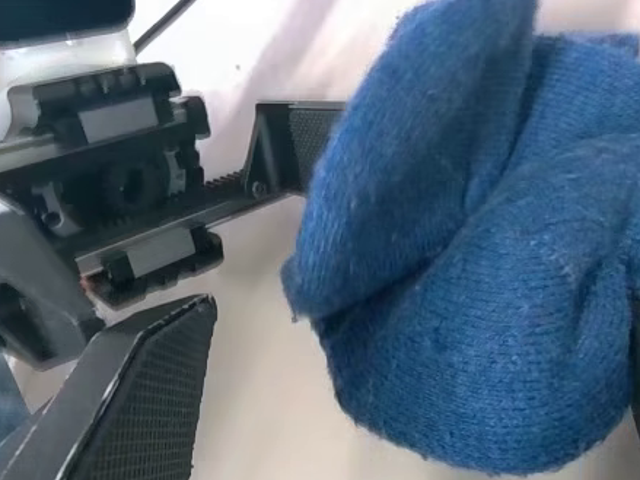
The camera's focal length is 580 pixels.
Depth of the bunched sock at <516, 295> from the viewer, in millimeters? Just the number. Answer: 81
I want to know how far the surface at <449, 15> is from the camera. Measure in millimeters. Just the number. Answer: 86
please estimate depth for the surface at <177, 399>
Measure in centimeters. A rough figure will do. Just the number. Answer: 8
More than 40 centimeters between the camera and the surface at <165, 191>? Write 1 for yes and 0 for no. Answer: 0
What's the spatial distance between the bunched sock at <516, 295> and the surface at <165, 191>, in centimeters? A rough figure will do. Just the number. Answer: 11
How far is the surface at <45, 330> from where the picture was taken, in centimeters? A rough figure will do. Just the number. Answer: 11
